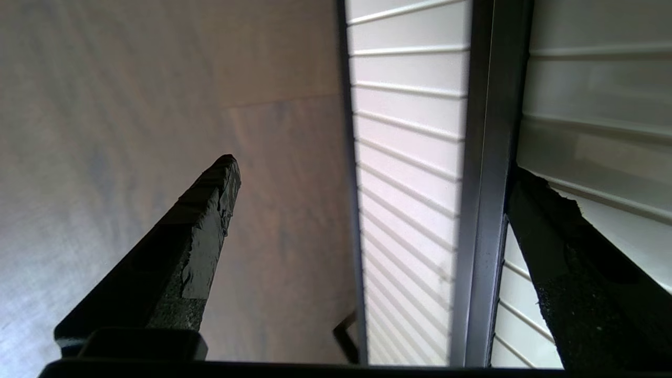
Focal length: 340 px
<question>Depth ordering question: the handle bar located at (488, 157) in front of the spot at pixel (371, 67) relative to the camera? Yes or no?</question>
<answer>yes</answer>
